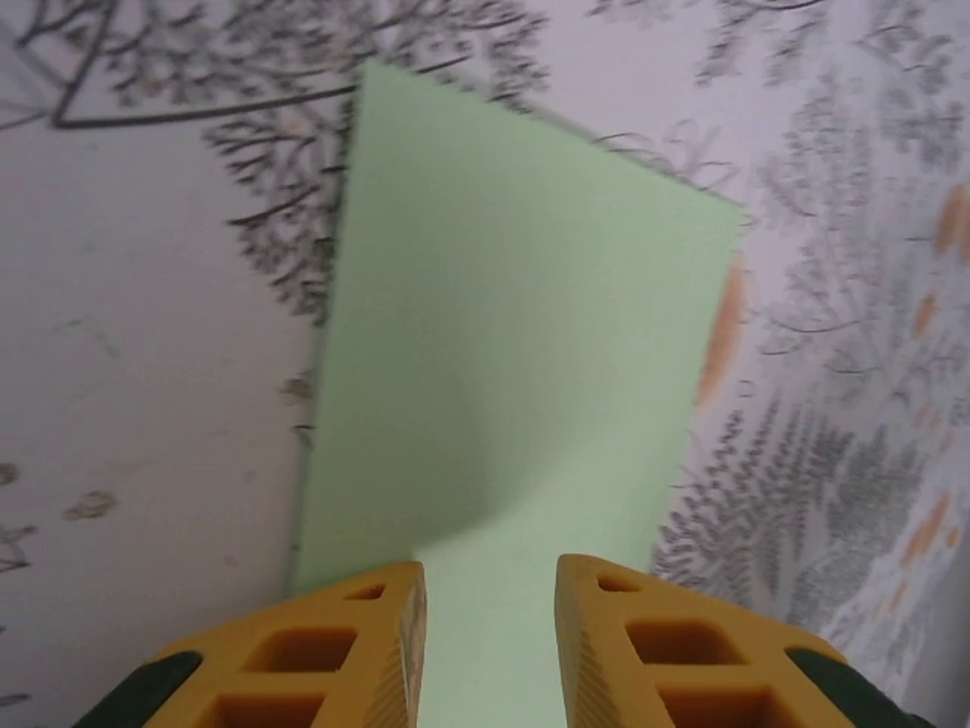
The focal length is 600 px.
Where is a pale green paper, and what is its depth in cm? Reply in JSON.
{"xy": [531, 279], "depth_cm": 10.0}
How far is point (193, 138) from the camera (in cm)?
6.3
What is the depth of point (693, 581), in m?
0.17
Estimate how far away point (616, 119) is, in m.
0.10
